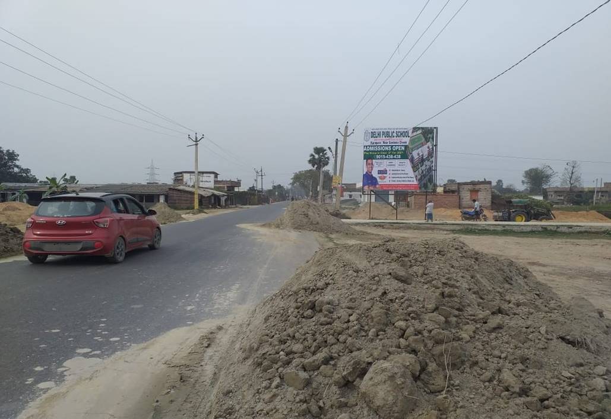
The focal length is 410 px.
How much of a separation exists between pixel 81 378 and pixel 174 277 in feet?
13.5

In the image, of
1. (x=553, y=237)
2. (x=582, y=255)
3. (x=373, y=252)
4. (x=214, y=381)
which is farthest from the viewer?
(x=553, y=237)

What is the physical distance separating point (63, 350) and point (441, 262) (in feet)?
12.6

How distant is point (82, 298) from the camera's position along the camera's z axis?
579 centimetres

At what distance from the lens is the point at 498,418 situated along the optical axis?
2305 millimetres

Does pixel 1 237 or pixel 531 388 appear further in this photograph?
pixel 1 237

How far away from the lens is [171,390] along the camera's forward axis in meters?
3.26

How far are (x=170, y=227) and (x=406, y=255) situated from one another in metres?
17.9

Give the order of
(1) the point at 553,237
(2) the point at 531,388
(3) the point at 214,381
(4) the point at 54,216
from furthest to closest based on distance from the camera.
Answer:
1. (1) the point at 553,237
2. (4) the point at 54,216
3. (3) the point at 214,381
4. (2) the point at 531,388

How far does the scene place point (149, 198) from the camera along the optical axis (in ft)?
169

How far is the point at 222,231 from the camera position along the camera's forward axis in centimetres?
1767

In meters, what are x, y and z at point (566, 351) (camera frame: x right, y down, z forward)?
(1.84, 1.00, 2.88)

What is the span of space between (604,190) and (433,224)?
67.9 metres

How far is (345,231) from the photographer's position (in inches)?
762

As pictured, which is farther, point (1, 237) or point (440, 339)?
point (1, 237)

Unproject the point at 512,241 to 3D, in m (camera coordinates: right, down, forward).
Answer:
(8.89, 1.36, 17.48)

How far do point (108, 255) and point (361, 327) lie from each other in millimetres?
6827

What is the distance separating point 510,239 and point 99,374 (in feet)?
60.5

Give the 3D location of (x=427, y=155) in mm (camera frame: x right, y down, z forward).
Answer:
(8957, -3935, 29844)

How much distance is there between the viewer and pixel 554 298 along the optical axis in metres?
4.26

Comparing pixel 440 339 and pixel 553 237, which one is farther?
pixel 553 237

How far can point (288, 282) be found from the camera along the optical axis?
4.72 meters

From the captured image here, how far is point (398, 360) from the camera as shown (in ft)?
8.52
